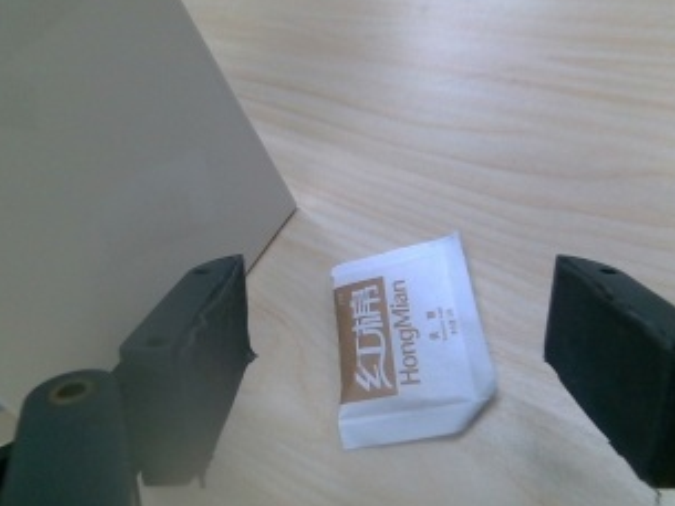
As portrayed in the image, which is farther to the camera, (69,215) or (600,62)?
(600,62)

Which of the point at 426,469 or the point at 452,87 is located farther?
the point at 452,87

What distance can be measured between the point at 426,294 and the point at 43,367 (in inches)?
4.71

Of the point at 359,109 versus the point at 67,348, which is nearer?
the point at 67,348

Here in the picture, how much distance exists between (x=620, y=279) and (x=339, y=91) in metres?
0.19

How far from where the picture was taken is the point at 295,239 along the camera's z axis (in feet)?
0.66

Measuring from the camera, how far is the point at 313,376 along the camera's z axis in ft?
0.54

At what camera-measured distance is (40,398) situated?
6.3 cm

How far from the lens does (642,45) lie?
0.668 ft

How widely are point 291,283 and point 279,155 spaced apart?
0.07 m

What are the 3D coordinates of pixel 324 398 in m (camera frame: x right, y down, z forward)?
(-0.004, 0.049, 0.160)

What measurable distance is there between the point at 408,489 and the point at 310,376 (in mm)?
48

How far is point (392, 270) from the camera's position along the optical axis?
175 mm

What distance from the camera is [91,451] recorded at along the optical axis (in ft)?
0.18

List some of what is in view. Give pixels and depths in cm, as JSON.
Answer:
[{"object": "box wall", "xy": [54, 182], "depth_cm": 12.8}]

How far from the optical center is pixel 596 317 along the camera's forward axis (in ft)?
0.27

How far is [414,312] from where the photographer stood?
164 mm

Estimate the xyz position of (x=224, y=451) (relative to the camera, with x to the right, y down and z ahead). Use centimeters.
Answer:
(-3.7, 6.6, 16.0)
